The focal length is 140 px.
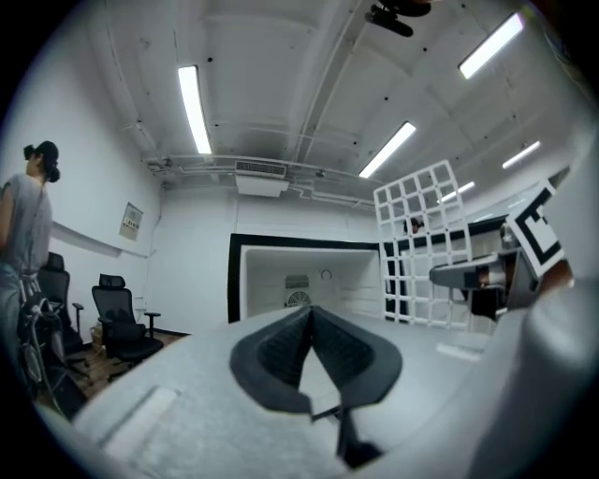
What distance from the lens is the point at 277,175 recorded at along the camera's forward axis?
2.442m

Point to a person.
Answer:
[22, 234]

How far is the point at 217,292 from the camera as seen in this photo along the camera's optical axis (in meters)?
2.324

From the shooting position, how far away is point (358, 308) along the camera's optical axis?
1.422ft

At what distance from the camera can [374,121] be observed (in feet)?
6.457

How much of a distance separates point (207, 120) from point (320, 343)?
9.792 feet

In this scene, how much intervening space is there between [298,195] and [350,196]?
1239 mm

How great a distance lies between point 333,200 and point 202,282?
10.562 feet

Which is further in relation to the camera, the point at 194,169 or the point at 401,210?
the point at 401,210

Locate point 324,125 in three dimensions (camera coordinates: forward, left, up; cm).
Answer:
(213.6, -38.4, 203.8)

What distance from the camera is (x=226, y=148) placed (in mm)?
2266

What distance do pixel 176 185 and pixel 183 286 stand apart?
2282 mm

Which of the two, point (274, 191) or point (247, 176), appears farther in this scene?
point (274, 191)

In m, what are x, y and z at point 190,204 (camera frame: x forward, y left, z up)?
(2.539, 2.433, 0.740)

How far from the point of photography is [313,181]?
2.875m

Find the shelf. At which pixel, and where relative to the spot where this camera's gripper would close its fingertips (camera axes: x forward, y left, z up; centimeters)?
[422, 246], offset (20.4, -31.4, 3.2)

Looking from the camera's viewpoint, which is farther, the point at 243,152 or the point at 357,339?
the point at 243,152

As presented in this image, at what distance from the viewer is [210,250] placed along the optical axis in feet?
8.097

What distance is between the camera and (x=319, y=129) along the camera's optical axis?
87.09 inches
